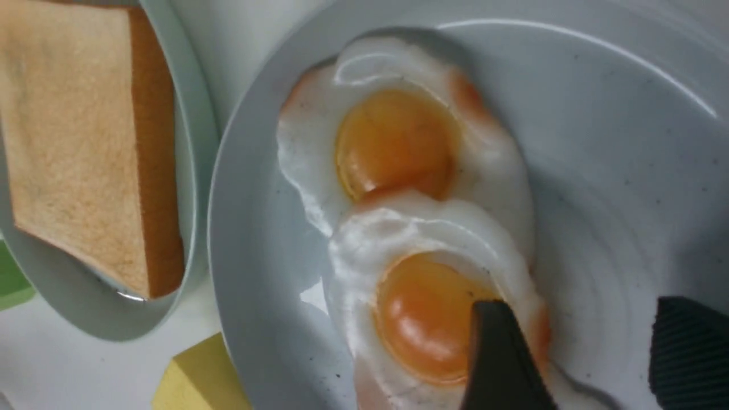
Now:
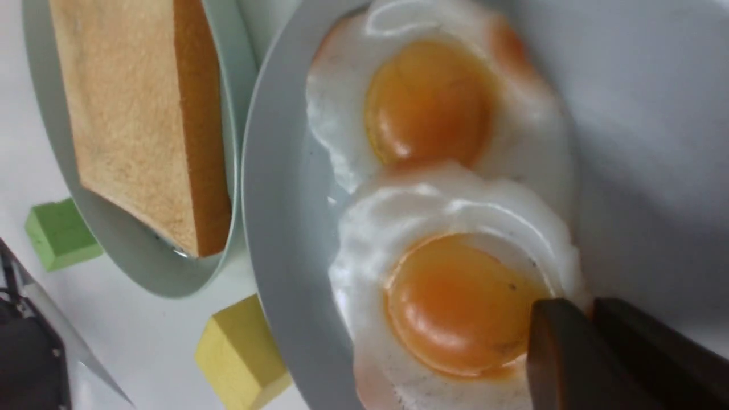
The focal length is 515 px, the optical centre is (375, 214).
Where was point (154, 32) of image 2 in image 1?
[109, 74]
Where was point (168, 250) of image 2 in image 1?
[111, 293]
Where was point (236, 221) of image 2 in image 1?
[196, 261]
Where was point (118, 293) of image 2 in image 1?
[51, 342]
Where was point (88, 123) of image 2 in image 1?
[28, 164]
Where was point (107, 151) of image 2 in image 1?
[50, 192]
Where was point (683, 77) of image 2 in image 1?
[618, 123]
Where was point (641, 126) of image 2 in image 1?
[584, 165]
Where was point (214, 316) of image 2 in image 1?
[175, 358]
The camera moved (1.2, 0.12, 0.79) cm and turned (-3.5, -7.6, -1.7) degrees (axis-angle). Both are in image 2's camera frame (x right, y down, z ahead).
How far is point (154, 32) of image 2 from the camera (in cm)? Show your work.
Match in image 1: (109, 74)
Lens distortion: small
Corrected for the turn = (109, 74) rotated by (3.5, 7.6, 1.7) degrees = (191, 42)
Shift in x = 191 - 154 = 37 px
Pixels from centre = 191 - 375 = -184 px
Depth = (focal length × move right - pixels from centre × move ahead) / shift = (515 × 1.2 - (-184) × 0.79) / 37 = (618 - (-145.36)) / 37 = 763.36 / 37 = 20.6 cm
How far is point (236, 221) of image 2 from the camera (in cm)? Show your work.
Match in image 1: (196, 261)
Lens distortion: small
Corrected for the turn = (196, 261) rotated by (3.5, 7.6, 1.7) degrees = (269, 224)
Shift in x = 269 - 236 = 33 px
Pixels from centre = 269 - 375 = -106 px
Depth = (focal length × move right - pixels from centre × move ahead) / shift = (515 × 1.2 - (-106) × 0.79) / 33 = (618 - (-83.74)) / 33 = 701.74 / 33 = 21.3 cm
